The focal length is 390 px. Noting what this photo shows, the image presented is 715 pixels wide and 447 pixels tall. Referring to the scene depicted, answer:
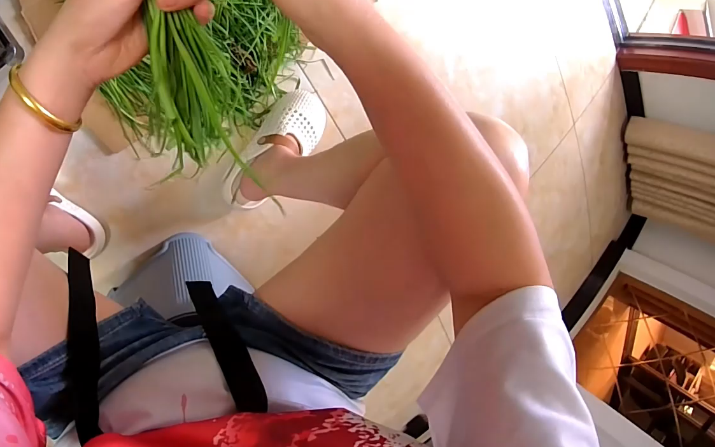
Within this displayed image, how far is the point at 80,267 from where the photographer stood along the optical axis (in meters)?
0.34

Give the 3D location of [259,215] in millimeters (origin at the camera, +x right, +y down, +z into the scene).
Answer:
(-184, -16, 723)

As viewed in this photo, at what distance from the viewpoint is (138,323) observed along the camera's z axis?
1.212ft

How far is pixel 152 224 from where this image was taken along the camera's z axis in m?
0.64

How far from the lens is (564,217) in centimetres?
123.0

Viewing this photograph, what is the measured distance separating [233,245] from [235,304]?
0.26 m

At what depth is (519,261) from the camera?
260 mm

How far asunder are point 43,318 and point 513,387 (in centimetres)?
37.6

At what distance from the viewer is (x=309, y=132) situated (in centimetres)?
67.4

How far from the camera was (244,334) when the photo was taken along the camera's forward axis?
37.6cm

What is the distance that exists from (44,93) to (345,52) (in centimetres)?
18.4

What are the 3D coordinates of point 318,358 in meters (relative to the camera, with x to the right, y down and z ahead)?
(-0.035, 0.140, 0.391)

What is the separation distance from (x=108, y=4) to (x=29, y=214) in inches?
5.69

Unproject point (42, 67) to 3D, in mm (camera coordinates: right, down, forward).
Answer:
(-179, -92, 159)

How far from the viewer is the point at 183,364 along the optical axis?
325 millimetres

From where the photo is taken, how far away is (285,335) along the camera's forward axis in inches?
15.46
